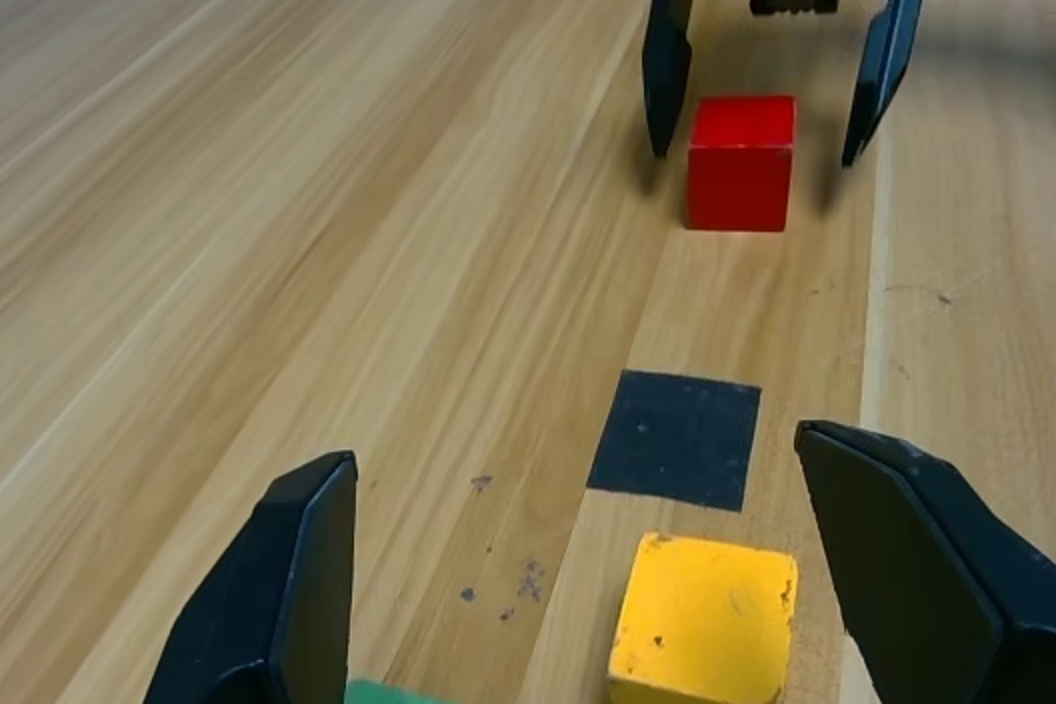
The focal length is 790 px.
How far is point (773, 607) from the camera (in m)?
0.181
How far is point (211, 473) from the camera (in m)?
0.292
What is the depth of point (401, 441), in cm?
28.8
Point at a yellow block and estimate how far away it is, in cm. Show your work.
Pixel: (703, 635)
Edges: (615, 633), (787, 663)
Size in the image = sqrt((787 - 615)^2 + (663 - 633)^2) = 175 px
True size: about 3.8 cm
Distance = focal length * true size / size in the image = 790 * 3.8 / 175 = 17.2 cm
